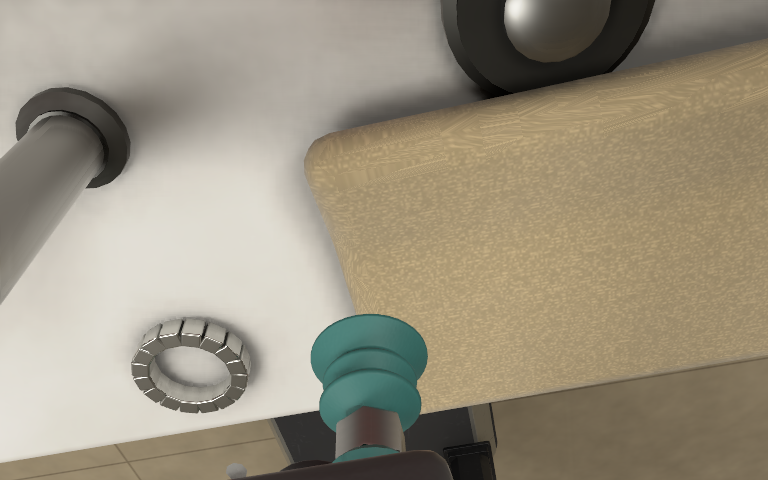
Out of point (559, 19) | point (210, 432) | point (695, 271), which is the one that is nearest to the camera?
point (559, 19)

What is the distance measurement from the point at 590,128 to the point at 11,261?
0.25 m

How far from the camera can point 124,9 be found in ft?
0.97

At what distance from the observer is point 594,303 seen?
365mm

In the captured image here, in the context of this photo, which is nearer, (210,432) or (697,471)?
(210,432)

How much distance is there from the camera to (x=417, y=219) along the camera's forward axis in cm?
32.1

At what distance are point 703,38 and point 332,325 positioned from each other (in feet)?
0.92

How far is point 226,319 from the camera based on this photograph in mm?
408

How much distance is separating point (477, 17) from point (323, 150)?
0.09 m

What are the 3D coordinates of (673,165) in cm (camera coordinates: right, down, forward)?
(14.2, -3.7, 30.7)

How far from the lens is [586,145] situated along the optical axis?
0.956 ft

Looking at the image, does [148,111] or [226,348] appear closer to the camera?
[148,111]

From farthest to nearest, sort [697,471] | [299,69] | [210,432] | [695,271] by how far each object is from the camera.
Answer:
[697,471] → [210,432] → [695,271] → [299,69]

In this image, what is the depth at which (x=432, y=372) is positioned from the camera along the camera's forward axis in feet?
1.29

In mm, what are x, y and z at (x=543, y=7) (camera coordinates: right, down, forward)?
(70, -103, 275)

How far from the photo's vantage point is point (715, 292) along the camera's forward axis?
36.3cm

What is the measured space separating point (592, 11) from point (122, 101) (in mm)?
234

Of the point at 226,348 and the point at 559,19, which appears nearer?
the point at 559,19

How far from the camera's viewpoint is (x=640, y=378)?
1593mm

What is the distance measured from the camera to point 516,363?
391 millimetres

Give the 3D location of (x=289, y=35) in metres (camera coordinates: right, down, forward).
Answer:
(-0.046, -0.100, 0.306)

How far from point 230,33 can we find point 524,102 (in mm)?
146

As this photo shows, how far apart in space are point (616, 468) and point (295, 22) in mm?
1832
